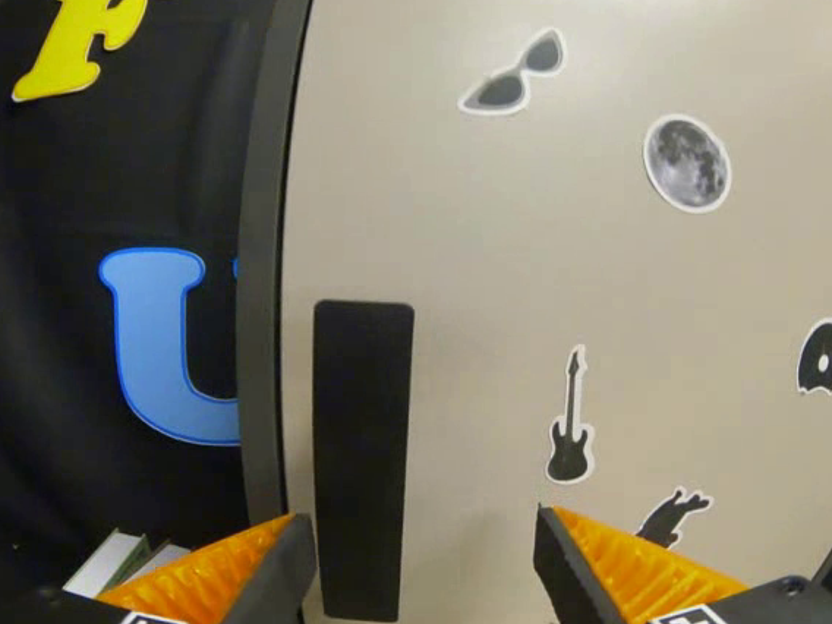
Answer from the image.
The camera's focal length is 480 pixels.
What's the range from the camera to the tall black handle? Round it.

about 7 inches

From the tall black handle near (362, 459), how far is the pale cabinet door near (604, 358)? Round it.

about 4 inches

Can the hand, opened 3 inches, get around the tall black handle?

yes

